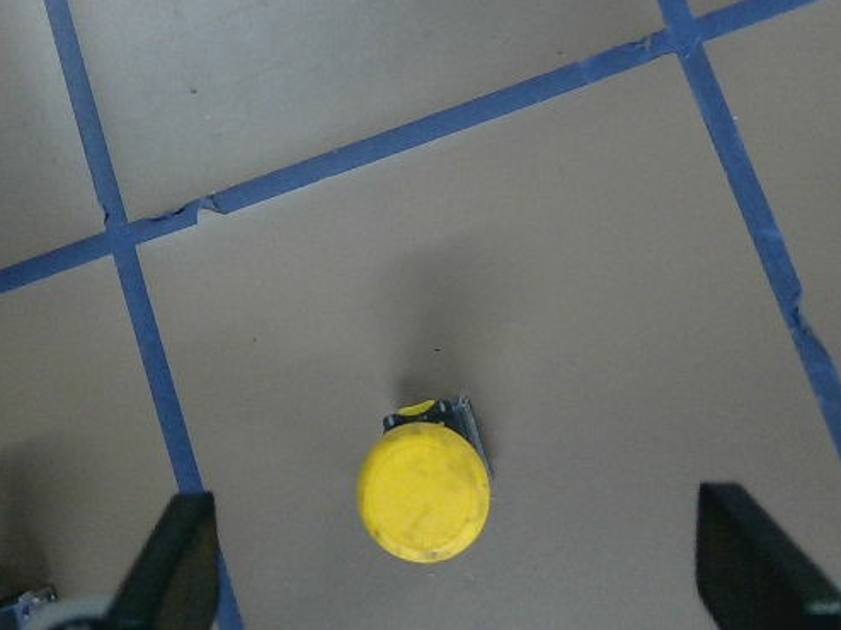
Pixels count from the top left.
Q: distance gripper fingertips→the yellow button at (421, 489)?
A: 7.0 cm.
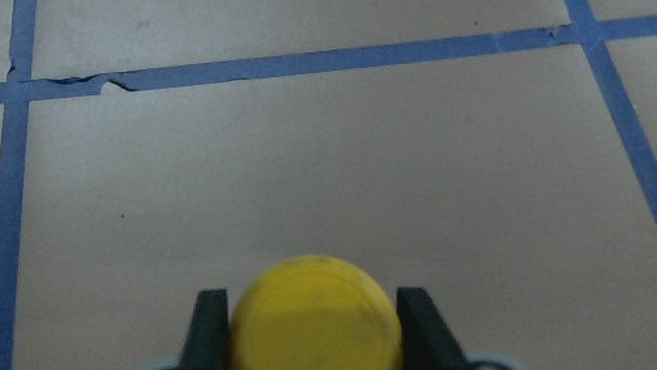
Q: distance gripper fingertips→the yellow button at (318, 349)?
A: 2.6 cm.
